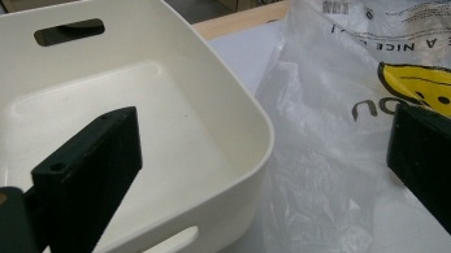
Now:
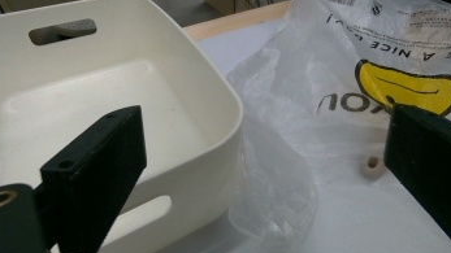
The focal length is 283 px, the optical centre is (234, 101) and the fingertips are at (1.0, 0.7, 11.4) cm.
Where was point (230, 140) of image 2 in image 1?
[262, 168]
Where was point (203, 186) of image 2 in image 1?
[231, 212]
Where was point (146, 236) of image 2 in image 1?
out of view
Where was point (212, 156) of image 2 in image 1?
[244, 185]
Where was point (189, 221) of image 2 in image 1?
[213, 244]
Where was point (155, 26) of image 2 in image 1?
[167, 27]
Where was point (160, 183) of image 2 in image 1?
[189, 217]
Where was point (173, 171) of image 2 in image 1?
[202, 206]
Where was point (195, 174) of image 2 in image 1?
[225, 203]
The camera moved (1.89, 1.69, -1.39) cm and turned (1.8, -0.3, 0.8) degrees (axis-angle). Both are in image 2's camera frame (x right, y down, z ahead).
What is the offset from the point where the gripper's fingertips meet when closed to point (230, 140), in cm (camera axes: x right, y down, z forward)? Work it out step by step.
Same point in image 1: (262, 168)
Lens distortion: small
With the camera's turn undone = (262, 168) rotated by (-1.8, 0.3, -0.8) degrees = (265, 177)
Disparity in y = 177 - 140 = 37 px
Pixels from centre = 177 - 101 = 76 px
Depth = (focal length * move down - pixels from centre * move ahead) / disparity = (283 * 1.69 - 76 * (-1.39)) / 37 = (478.27 - (-105.64)) / 37 = 583.91 / 37 = 15.8 cm
Right of the camera = (x - centre x) * depth / focal length = (230 - 234) * 15.8 / 283 = -0.2 cm
Down from the camera = (y - centre y) * depth / focal length = (140 - 101) * 15.8 / 283 = 2.2 cm
From the fingertips = (right, down, depth) - fingertips = (-0.2, 2.2, 15.8) - (1.0, 0.7, 11.4) = (-1.2, 1.5, 4.4) cm
Would the fingertips close on that exact spot? no
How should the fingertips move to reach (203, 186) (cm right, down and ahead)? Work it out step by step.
Same point in image 1: (231, 212)
Lens distortion: small
With the camera's turn undone = (231, 212) rotated by (-1.8, 0.3, -0.8) degrees = (234, 222)
Disparity in y = 222 - 186 = 36 px
Pixels from centre = 222 - 101 = 121 px
Depth = (focal length * move down - pixels from centre * move ahead) / disparity = (283 * 1.69 - 121 * (-1.39)) / 36 = (478.27 - (-168.19)) / 36 = 646.46 / 36 = 18.0 cm
Right of the camera = (x - centre x) * depth / focal length = (203 - 234) * 18.0 / 283 = -2.0 cm
Down from the camera = (y - centre y) * depth / focal length = (186 - 101) * 18.0 / 283 = 5.4 cm
From the fingertips = (right, down, depth) - fingertips = (-2.0, 5.4, 18.0) - (1.0, 0.7, 11.4) = (-3.0, 4.7, 6.6) cm
Would the fingertips close on that exact spot? no
